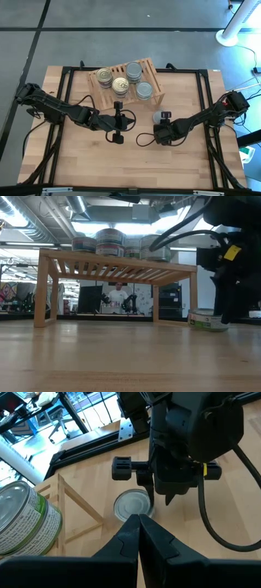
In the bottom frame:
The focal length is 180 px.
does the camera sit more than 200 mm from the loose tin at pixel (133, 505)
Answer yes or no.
Yes
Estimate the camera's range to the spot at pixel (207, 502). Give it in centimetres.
Roughly 35.4 cm
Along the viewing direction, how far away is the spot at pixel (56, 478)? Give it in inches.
Roughly 12.1 in
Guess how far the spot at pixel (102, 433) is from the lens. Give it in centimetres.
Roughly 66.9 cm
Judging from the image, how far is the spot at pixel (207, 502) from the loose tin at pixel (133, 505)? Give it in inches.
Roughly 5.8 in
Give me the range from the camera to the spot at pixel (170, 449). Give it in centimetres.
Roughly 24.8 cm
